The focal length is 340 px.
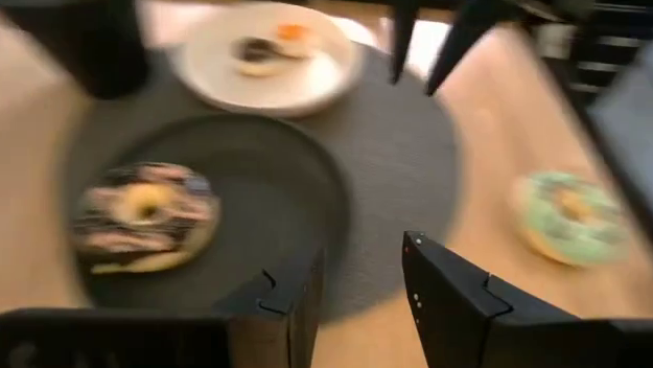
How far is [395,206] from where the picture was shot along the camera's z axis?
0.943ft

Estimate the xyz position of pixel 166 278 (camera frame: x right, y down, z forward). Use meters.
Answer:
(-0.108, 0.064, 0.228)

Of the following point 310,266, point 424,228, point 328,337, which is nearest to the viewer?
point 310,266

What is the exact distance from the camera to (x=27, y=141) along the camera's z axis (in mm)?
306

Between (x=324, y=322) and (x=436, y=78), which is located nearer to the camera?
(x=324, y=322)

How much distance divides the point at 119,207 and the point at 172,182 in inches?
1.47

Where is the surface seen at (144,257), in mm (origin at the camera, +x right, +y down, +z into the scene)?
(-115, 46, 213)

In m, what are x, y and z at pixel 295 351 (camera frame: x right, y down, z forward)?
(-0.006, 0.033, 0.067)

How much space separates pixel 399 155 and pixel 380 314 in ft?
0.497

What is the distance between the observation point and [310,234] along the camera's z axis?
0.260 metres

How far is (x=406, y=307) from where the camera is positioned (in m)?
0.238

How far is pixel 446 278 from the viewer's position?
2.80 inches

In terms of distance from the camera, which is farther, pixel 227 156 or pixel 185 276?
pixel 227 156

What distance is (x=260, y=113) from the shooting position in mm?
303

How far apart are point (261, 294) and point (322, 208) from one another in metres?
0.208

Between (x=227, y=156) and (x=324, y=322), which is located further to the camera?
(x=227, y=156)

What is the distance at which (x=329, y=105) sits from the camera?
0.359 m

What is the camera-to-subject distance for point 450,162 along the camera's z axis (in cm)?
32.3

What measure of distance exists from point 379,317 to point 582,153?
28.7 cm

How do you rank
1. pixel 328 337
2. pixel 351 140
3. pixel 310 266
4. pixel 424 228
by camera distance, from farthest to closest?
1. pixel 351 140
2. pixel 424 228
3. pixel 328 337
4. pixel 310 266

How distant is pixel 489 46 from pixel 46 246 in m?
0.533

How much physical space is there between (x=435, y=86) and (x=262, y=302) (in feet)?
0.786

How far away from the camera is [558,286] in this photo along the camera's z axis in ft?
0.839
